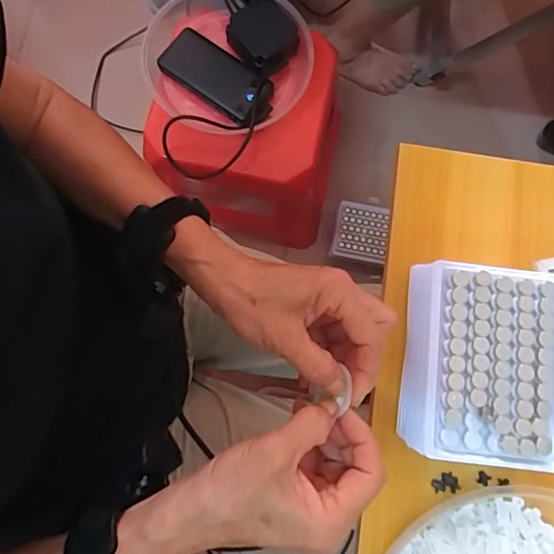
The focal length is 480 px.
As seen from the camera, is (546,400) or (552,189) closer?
(546,400)

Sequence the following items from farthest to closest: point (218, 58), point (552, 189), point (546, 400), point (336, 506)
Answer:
point (218, 58), point (552, 189), point (546, 400), point (336, 506)

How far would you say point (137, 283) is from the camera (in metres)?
0.337

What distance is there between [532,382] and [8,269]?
0.326m

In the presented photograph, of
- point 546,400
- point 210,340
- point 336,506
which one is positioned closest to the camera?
point 336,506

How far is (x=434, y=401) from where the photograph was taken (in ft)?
1.122

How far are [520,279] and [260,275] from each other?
0.628 feet

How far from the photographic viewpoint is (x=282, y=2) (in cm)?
63.2

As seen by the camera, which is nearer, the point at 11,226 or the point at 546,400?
the point at 11,226

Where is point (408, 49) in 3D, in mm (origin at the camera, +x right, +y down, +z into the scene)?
(280, -483, 972)

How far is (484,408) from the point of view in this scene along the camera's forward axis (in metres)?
0.330

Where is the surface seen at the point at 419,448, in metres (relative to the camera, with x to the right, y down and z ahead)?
(0.097, 0.114, 0.341)

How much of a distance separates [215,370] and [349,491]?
29.5 centimetres

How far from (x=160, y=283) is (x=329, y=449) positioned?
155 mm

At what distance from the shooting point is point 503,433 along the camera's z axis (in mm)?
330

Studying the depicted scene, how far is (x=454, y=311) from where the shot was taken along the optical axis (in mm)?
336

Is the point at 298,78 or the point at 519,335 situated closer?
the point at 519,335

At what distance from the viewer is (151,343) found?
0.344 m

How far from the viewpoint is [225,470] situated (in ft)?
0.900

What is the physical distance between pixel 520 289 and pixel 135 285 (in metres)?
0.269

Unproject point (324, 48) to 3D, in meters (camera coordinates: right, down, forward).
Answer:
(0.069, -0.333, 0.669)

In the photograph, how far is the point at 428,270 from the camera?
356 mm

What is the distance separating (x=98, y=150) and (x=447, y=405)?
293 millimetres
